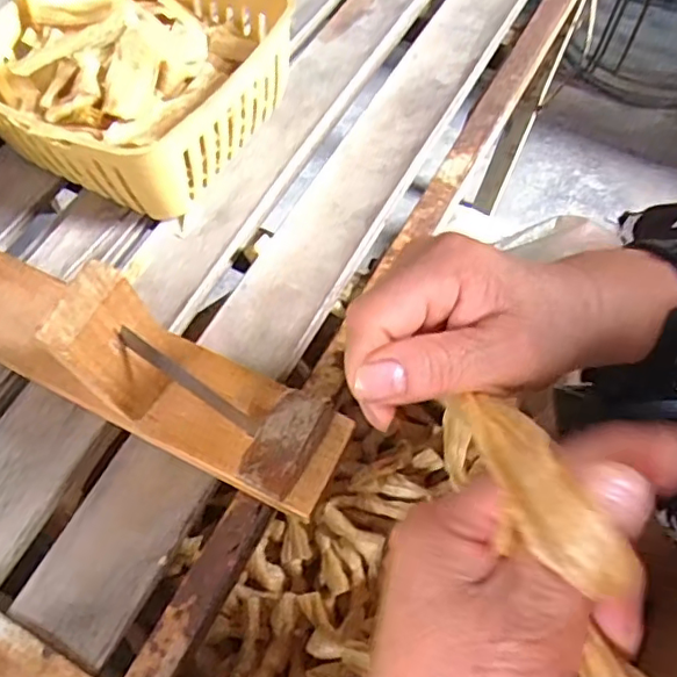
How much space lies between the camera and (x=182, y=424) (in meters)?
0.352

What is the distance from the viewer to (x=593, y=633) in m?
0.192

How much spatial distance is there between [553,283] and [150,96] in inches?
11.15

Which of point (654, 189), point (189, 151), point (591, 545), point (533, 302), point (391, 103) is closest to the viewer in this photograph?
point (591, 545)

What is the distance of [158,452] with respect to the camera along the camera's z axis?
1.202ft

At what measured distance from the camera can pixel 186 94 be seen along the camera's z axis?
0.417m

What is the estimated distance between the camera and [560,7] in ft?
1.918

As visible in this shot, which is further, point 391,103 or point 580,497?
point 391,103

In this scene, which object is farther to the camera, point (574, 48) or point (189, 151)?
point (574, 48)

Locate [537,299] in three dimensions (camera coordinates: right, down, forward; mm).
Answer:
(75, -15, 250)

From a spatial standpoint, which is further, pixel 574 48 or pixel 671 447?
pixel 574 48

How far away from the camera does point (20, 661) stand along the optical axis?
12.52 inches

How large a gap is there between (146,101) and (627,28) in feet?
3.783

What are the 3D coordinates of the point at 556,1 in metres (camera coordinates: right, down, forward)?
(0.191, -0.296, 0.578)

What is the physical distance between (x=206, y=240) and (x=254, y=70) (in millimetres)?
115

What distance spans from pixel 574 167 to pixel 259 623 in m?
0.853

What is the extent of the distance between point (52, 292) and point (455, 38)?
0.386 metres

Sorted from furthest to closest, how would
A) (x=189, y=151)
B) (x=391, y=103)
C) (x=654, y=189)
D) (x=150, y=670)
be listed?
1. (x=654, y=189)
2. (x=391, y=103)
3. (x=189, y=151)
4. (x=150, y=670)

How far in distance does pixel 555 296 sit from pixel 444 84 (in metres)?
0.313

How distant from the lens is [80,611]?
33.2cm

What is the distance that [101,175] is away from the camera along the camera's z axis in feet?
1.353

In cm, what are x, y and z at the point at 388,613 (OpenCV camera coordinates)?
(1.5, 8.2, 19.6)

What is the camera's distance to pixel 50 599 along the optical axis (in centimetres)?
33.1
